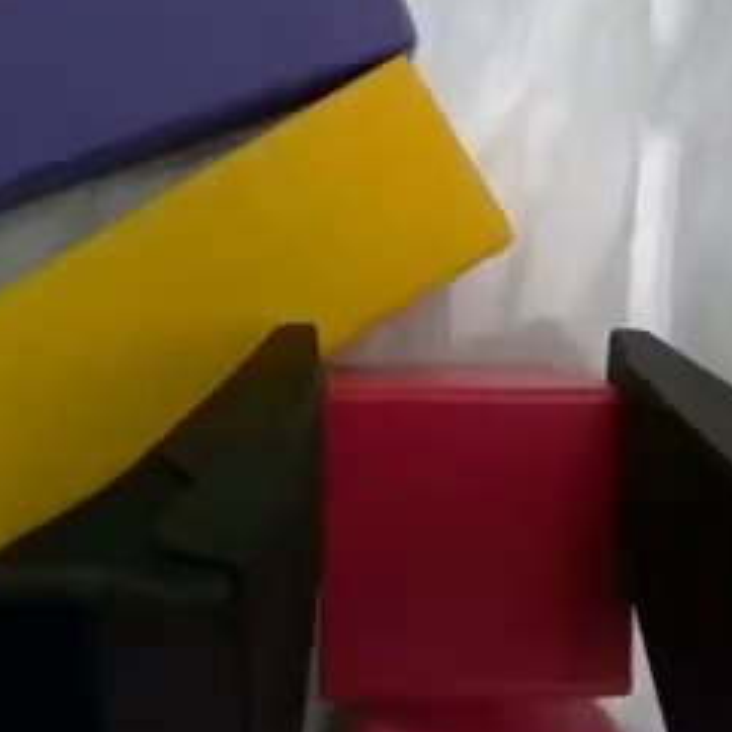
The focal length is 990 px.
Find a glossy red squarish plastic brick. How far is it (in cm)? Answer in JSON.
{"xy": [475, 520], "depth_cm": 9.0}
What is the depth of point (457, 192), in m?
0.108
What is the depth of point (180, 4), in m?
0.111
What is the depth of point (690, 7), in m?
0.129
